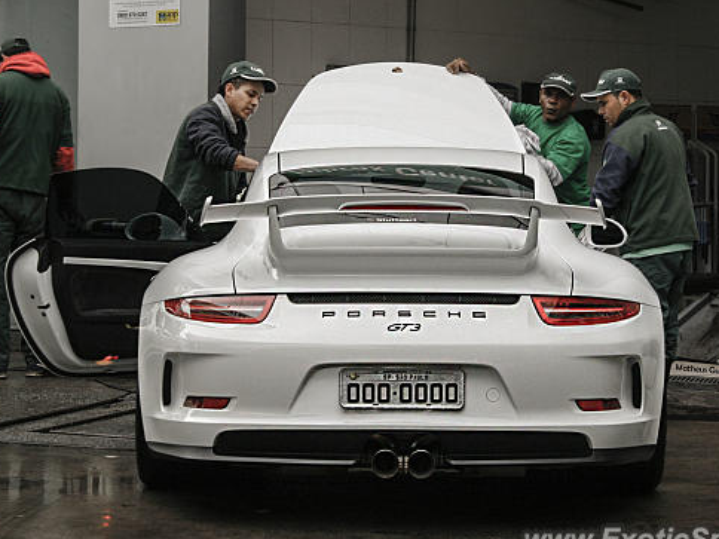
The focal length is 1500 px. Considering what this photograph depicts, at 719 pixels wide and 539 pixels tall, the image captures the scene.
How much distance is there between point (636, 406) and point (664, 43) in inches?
462

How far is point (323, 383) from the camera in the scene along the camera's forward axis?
15.9 ft

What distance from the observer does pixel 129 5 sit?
33.4 ft

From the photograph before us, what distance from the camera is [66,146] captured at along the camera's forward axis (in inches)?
385

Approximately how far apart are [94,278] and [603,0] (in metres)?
10.2

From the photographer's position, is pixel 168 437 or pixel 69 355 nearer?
pixel 168 437

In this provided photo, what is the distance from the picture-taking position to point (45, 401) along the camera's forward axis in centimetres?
836

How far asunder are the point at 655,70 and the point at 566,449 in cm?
1185

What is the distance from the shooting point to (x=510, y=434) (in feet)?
15.8

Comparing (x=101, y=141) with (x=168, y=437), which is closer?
(x=168, y=437)

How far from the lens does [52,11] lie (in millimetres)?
11225

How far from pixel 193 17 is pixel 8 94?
133cm

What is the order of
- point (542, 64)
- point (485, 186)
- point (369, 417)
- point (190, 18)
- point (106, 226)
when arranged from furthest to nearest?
point (542, 64), point (190, 18), point (106, 226), point (485, 186), point (369, 417)

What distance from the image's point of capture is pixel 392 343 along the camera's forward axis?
479 centimetres

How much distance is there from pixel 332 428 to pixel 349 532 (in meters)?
0.45

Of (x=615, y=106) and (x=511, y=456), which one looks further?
(x=615, y=106)

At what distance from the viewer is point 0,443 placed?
694 cm

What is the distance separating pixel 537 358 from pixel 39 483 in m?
2.22

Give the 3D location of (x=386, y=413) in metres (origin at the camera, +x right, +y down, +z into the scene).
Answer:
(0.09, 0.47, 4.84)

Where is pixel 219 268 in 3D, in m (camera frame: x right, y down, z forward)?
(-0.48, -0.01, 5.12)

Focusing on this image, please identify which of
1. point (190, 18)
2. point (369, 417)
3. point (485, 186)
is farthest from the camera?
point (190, 18)

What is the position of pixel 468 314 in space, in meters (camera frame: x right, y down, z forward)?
(0.35, 0.14, 4.85)

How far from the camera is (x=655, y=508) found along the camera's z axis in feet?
18.0
